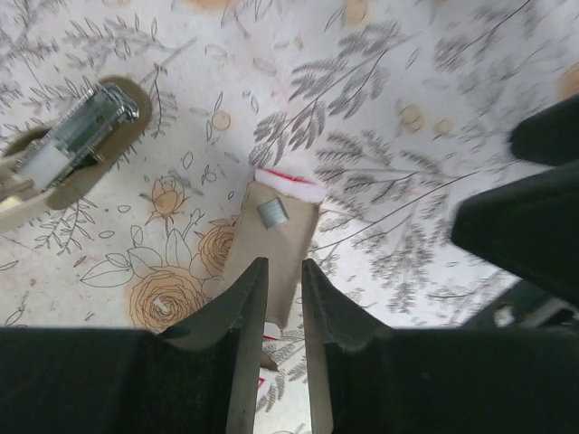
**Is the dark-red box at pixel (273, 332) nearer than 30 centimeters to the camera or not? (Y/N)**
Y.

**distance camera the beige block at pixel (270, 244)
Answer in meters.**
0.180

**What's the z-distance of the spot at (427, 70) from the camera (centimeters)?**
18.6

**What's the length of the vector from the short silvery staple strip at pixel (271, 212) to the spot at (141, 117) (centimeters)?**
7.6

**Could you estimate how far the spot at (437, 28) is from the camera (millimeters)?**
185

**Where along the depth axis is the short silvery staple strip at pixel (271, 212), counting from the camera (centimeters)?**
17.8

